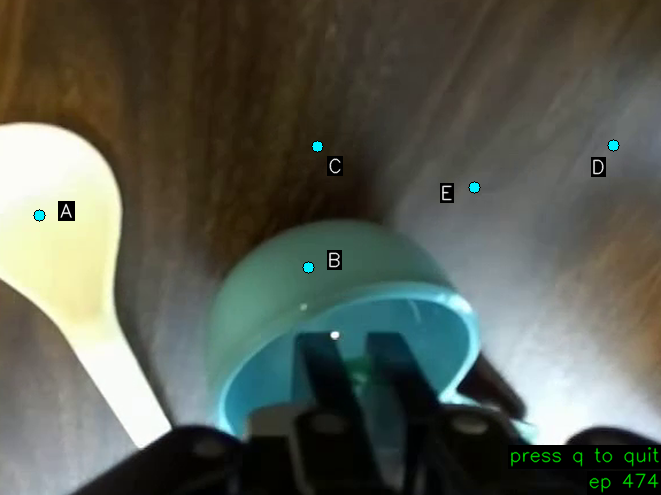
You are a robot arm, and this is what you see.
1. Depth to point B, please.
About 16.8 cm.
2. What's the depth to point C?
About 18.7 cm.
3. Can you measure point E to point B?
About 5.6 cm.
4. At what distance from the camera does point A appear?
About 17.0 cm.
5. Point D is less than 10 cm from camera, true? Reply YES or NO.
NO.
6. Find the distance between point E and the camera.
About 20.7 cm.
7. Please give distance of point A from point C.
About 6.2 cm.
